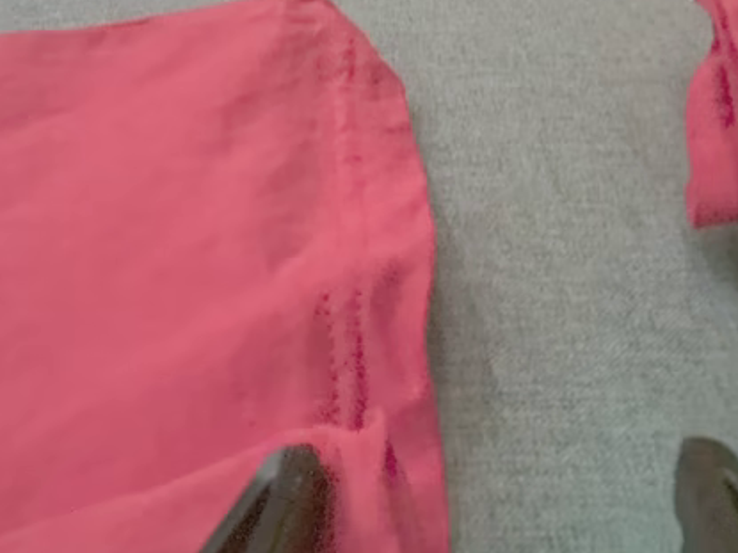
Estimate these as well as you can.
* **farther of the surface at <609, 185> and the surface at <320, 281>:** the surface at <609, 185>
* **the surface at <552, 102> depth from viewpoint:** 198 mm
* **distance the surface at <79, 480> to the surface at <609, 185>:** 111 mm
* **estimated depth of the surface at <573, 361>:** 141 mm
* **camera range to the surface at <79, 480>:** 124 mm
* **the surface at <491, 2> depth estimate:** 241 mm
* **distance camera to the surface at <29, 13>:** 248 mm
